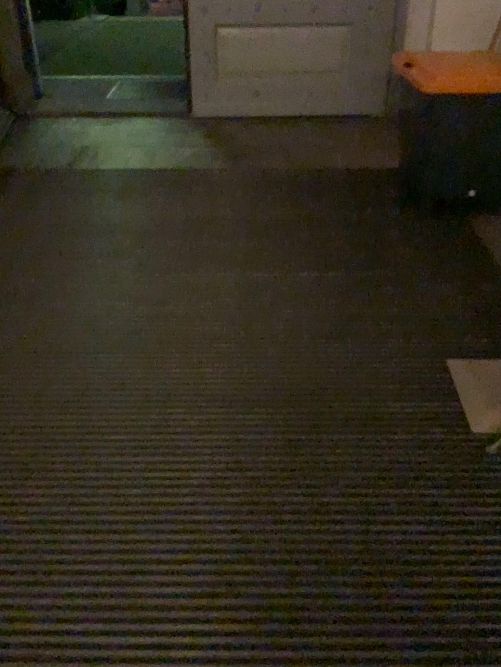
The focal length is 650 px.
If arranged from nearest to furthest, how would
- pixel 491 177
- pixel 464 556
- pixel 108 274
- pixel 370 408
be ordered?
1. pixel 464 556
2. pixel 370 408
3. pixel 108 274
4. pixel 491 177

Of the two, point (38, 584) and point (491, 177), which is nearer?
point (38, 584)

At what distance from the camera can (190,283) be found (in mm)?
2927

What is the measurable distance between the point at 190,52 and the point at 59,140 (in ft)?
3.91

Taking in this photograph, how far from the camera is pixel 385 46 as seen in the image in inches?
188

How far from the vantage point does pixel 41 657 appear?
4.69ft

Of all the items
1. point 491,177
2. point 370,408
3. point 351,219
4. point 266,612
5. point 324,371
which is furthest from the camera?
point 351,219

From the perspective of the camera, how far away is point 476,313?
8.78 ft

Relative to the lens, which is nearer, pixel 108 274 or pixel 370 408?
pixel 370 408

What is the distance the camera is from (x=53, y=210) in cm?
368

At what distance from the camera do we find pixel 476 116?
3.11 m

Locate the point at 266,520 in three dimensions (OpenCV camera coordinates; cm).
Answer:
(4, 50, 176)

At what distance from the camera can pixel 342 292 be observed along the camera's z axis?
2856mm

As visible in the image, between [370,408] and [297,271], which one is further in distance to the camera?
[297,271]

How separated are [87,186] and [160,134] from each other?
1.12 metres

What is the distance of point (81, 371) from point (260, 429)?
72 cm

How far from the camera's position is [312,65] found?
16.1 ft

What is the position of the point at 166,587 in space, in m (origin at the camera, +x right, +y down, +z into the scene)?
(-0.20, 0.62, 1.58)

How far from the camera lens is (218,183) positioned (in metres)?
4.02

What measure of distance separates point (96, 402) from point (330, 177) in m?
2.48

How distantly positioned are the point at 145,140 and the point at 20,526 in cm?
361

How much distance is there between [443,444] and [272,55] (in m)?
3.78

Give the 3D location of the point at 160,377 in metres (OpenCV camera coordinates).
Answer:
(-0.32, 0.16, 2.32)
